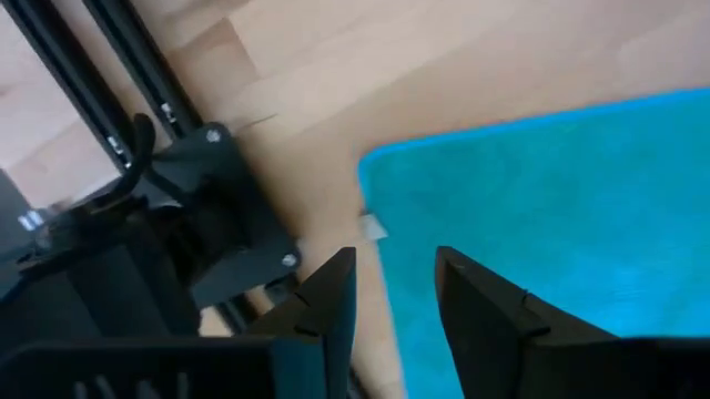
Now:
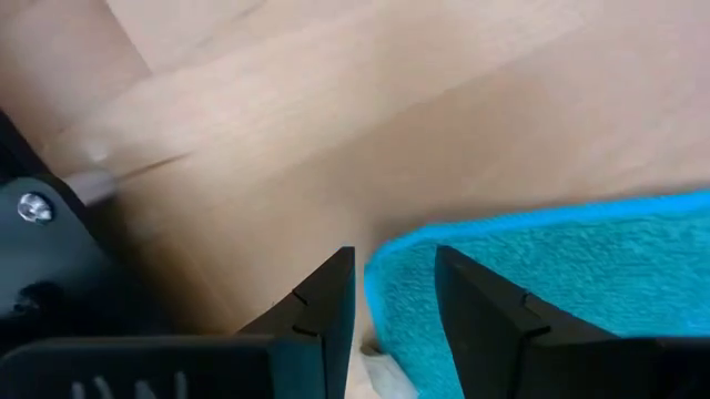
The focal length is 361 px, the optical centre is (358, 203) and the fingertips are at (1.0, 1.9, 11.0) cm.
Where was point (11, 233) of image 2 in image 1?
[200, 148]
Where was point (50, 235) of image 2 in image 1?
[217, 149]
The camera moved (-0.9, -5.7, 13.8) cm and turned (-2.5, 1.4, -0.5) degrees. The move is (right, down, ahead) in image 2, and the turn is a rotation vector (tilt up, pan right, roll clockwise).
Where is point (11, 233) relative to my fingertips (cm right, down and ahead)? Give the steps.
Match in image 1: (200, 148)
Lens distortion: small
Corrected for the turn = (200, 148) rotated by (2.5, -1.4, 0.5) degrees = (189, 130)
Disparity in x = 189 − 11 = 178 px
Pixels from centre = 189 − 358 = -169 px
Depth = (focal length × move right − pixels from centre × move ahead) ÷ disparity = (361 × (-0.9) − (-169) × 13.8) ÷ 178 = (-324.9 − (-2332.2)) ÷ 178 = 2007.3 ÷ 178 = 11.3 cm
Right of the camera = (x − centre x) × depth ÷ focal length = (11 − 358) × 11.3 ÷ 361 = -10.9 cm
Down from the camera = (y − centre y) × depth ÷ focal length = (233 − 203) × 11.3 ÷ 361 = 0.9 cm
From the fingertips = (right, down, depth) − fingertips = (-10.9, 0.9, 11.3) − (1.0, 1.9, 11.0) = (-11.9, -1.0, 0.3) cm
Between the fingers? no
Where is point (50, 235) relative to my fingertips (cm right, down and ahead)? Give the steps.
Match in image 1: (217, 149)
Lens distortion: small
Corrected for the turn = (217, 149) rotated by (2.5, -1.4, 0.5) degrees = (206, 131)
Disparity in x = 206 − 50 = 156 px
Pixels from centre = 206 − 358 = -152 px
Depth = (focal length × move right − pixels from centre × move ahead) ÷ disparity = (361 × (-0.9) − (-152) × 13.8) ÷ 156 = (-324.9 − (-2097.6)) ÷ 156 = 1772.7 ÷ 156 = 11.4 cm
Right of the camera ≈ -9.9 cm
Down from the camera ≈ 1.0 cm
From the fingertips = (right, down, depth) − fingertips = (-9.9, 1.0, 11.4) − (1.0, 1.9, 11.0) = (-10.9, -0.9, 0.4) cm
Between the fingers? no
